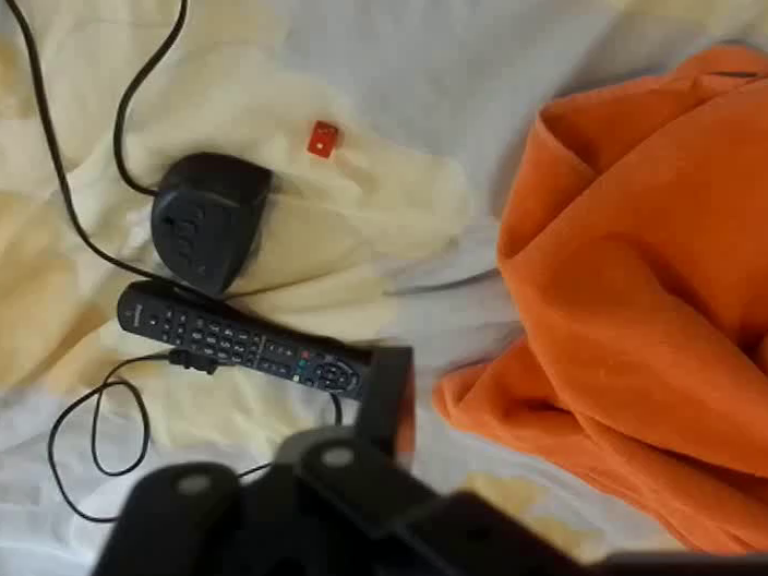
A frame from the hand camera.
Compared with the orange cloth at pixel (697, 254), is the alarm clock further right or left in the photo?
left

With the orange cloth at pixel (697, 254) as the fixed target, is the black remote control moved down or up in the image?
up

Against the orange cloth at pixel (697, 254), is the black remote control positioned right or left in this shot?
left

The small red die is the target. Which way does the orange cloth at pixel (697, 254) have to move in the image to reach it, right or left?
left

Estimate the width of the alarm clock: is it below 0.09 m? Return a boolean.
True

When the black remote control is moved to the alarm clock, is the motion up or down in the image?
up

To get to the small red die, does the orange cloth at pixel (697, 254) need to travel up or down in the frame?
up

